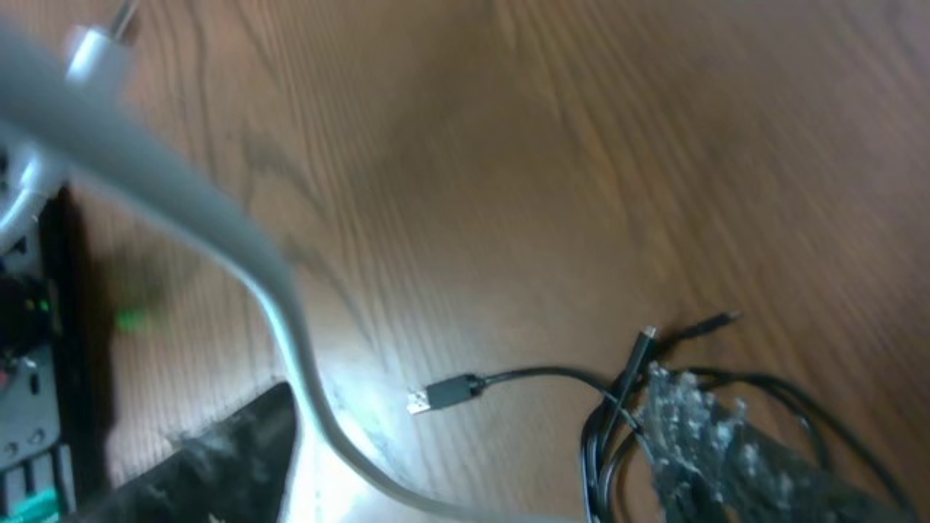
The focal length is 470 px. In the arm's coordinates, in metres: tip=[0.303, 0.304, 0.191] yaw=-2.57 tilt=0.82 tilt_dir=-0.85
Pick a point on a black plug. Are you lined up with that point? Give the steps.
Black plug: pixel (442, 392)
Going straight down, the gripper lands at: (511, 442)
Error right in the image ≈ -0.041 m
Error up in the image ≈ 0.027 m
Image right, in the arm's axes = (cos(yaw), sin(yaw)) = (cos(-2.57), sin(-2.57)) = (-0.841, -0.541)
Image up, in the arm's axes = (-sin(yaw), cos(yaw)) = (0.541, -0.841)
Move = error right × image right + error up × image up = -0.041 × (-0.841, -0.541) + 0.027 × (0.541, -0.841) = (0.049, -0.001) m
New position = tip + move = (0.303, 0.304) + (0.049, -0.001) = (0.352, 0.303) m
Length of the move = √(0.049² + (-0.001)²) = 0.049 m
Lined up (within 0.02 m)? 0.049 ≥ 0.02, so no
